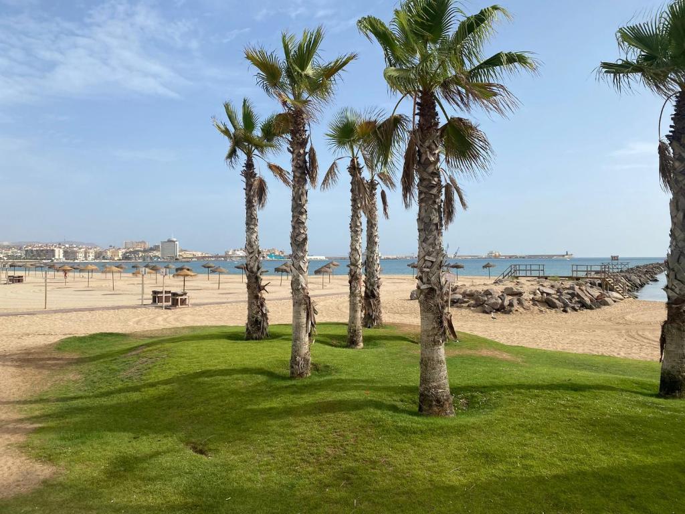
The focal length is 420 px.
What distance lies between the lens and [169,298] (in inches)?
1059

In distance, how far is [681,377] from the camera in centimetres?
703

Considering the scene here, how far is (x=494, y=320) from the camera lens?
22750 millimetres

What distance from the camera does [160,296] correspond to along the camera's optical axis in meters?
26.3

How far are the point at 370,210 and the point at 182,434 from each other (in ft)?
33.8

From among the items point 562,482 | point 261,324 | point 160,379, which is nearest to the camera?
point 562,482

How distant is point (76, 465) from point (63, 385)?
4.97 meters

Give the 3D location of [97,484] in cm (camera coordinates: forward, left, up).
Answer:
(500, 291, -270)

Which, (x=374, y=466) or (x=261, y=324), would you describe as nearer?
(x=374, y=466)

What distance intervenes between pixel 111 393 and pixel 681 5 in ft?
40.4

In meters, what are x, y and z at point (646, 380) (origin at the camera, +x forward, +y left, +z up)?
(8.53, -6.15, -2.50)

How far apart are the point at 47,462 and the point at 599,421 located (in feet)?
24.8

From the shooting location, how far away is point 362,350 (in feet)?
37.7

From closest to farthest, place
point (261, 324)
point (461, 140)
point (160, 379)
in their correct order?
point (461, 140), point (160, 379), point (261, 324)

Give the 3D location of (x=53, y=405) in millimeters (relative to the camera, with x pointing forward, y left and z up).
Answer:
(8109, 5565, -2863)

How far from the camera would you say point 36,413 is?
766 cm

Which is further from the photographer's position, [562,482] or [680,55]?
[680,55]

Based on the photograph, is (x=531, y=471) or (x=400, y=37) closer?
(x=531, y=471)

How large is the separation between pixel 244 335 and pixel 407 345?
519cm

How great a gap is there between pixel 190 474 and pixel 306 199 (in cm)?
560

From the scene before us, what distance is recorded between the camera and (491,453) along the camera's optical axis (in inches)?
201

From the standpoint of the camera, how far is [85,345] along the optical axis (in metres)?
13.7

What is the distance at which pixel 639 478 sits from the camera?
4547 mm
